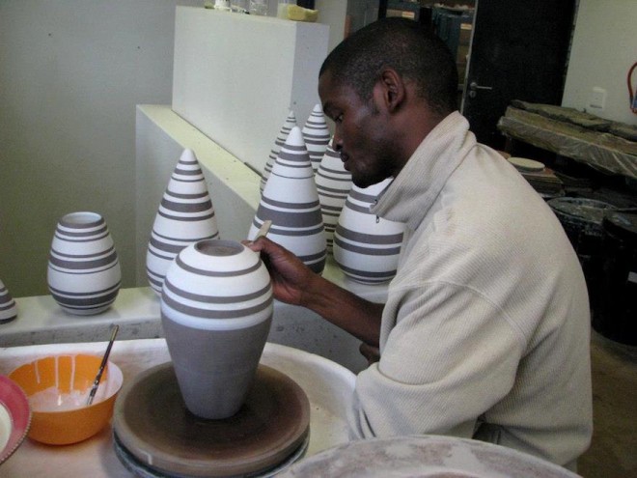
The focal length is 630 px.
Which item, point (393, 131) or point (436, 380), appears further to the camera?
point (393, 131)

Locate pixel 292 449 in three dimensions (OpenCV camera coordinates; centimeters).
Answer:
(-4, 33, 100)

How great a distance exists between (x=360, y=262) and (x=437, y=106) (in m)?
0.54

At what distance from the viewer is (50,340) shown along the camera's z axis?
129 centimetres

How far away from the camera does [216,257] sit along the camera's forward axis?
987mm

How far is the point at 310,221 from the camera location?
145 cm

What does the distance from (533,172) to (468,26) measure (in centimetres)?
184

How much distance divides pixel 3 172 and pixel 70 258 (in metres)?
2.61

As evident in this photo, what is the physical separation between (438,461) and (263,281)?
55cm

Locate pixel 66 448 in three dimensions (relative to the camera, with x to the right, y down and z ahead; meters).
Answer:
(-0.42, 0.35, 1.04)

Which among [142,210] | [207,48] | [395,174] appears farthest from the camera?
[142,210]

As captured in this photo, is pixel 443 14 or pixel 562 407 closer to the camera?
pixel 562 407

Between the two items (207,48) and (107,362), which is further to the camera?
(207,48)

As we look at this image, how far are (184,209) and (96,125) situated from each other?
2.57m

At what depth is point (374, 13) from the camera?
14.7 feet

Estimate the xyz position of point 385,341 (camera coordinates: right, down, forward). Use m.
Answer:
(0.10, 0.16, 0.96)

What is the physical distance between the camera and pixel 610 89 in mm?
4227

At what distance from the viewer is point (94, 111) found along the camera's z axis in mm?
3631

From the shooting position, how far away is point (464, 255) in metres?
0.83

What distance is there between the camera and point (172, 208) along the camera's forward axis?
1.37 metres

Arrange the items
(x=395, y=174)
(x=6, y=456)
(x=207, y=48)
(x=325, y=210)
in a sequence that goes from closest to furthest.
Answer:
1. (x=6, y=456)
2. (x=395, y=174)
3. (x=325, y=210)
4. (x=207, y=48)

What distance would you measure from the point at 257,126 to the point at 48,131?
1795mm

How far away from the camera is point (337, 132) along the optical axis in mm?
1133
